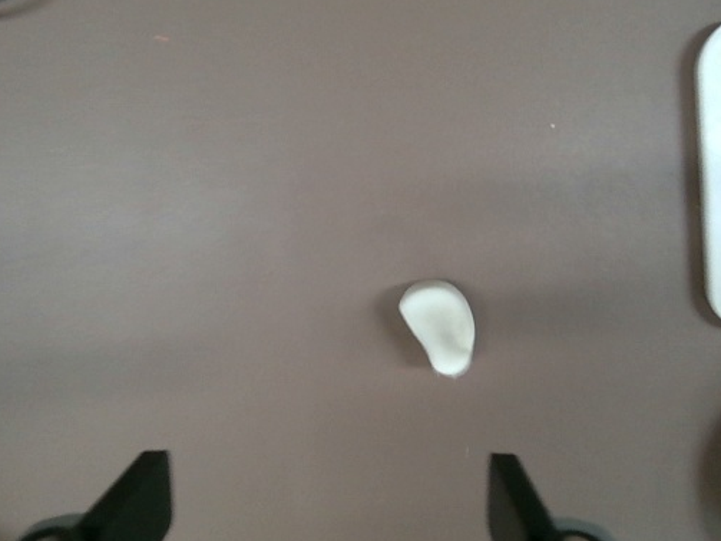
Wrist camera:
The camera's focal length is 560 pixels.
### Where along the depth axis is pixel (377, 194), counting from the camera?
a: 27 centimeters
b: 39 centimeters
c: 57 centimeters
b

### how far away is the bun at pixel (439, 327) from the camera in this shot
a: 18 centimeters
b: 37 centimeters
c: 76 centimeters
b

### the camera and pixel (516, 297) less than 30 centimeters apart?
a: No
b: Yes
a

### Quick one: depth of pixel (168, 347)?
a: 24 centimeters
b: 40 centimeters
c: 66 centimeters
b

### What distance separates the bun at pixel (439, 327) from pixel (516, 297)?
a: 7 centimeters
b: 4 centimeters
a

